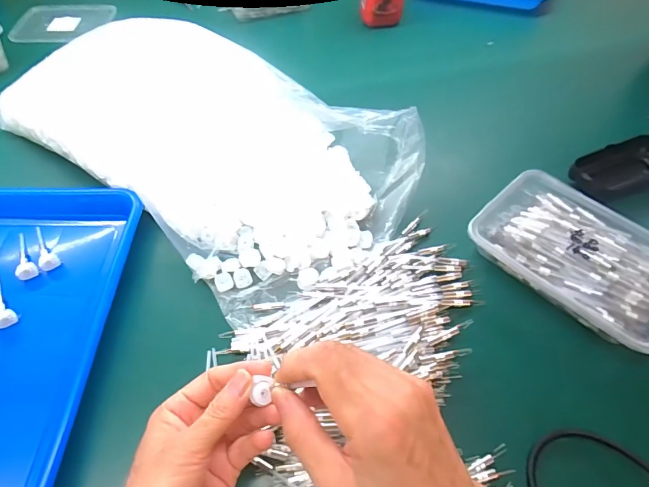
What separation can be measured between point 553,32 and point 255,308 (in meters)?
0.634

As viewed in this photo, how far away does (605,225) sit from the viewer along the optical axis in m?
0.419

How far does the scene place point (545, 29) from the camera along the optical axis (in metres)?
0.671

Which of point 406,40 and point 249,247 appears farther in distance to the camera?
point 406,40

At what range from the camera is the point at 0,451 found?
0.300 meters

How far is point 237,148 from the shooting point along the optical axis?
49.7cm

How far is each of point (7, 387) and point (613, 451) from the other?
48.7 centimetres

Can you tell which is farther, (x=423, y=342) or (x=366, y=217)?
(x=366, y=217)

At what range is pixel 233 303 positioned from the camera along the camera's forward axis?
38.4cm

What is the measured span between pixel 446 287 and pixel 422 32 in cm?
48.3

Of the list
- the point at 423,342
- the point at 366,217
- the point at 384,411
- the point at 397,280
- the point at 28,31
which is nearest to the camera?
the point at 384,411

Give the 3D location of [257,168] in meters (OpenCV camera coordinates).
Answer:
(-0.082, -0.089, 0.481)

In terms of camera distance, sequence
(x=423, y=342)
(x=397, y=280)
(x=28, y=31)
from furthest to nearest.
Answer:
(x=28, y=31) → (x=397, y=280) → (x=423, y=342)

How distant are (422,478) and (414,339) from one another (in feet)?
0.524

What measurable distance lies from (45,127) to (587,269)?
59.6cm

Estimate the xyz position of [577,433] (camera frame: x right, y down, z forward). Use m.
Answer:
(0.187, 0.142, 0.328)

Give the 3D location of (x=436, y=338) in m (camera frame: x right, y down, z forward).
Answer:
(0.093, 0.079, 0.355)

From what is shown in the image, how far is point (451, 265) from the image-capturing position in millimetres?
414

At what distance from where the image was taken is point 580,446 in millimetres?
326

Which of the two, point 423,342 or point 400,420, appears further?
point 423,342

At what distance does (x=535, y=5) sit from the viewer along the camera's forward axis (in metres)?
0.707

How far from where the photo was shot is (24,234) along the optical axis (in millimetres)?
419

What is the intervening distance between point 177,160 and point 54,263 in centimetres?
17.7
